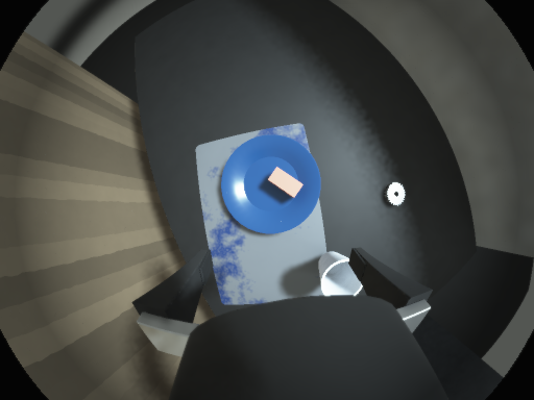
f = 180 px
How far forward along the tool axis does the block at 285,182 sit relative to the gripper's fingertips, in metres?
0.206 m.
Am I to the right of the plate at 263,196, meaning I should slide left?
Yes.
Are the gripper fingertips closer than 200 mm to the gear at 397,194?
No.
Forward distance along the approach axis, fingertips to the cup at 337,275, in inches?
6.3 in.
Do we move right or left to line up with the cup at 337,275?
Right.
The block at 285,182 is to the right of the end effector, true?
Yes.
